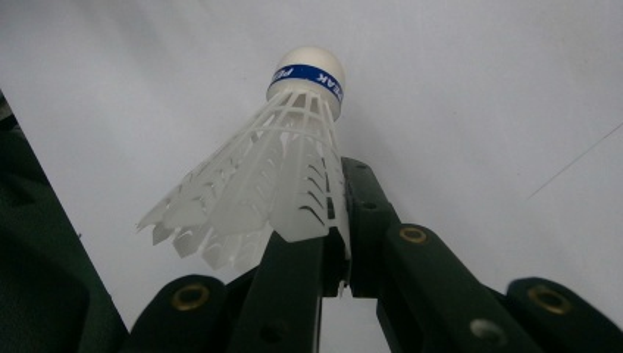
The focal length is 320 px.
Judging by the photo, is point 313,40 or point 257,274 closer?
point 257,274

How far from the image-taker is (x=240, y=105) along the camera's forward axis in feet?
0.611

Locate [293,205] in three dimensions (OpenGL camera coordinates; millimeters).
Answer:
(-4, -7, -75)

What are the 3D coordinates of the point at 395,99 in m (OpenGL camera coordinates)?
(0.050, 0.045, -0.187)

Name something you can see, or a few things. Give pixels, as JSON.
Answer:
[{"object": "shuttlecock", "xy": [272, 183]}]

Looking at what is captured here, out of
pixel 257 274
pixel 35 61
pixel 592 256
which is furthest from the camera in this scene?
pixel 35 61

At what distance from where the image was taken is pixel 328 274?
7.9cm

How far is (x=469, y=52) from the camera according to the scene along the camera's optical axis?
0.636 ft

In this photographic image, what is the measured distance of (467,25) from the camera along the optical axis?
0.650 ft

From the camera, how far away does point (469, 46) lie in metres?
0.195

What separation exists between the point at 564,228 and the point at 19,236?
343 mm

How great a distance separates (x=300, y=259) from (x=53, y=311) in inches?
9.27

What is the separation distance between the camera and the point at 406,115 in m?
0.185

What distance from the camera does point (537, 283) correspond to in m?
0.060

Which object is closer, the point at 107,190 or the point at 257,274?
the point at 257,274

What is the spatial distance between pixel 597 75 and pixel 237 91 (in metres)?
0.215

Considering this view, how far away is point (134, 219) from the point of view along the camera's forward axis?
0.171 m

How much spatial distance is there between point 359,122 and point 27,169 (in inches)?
10.12
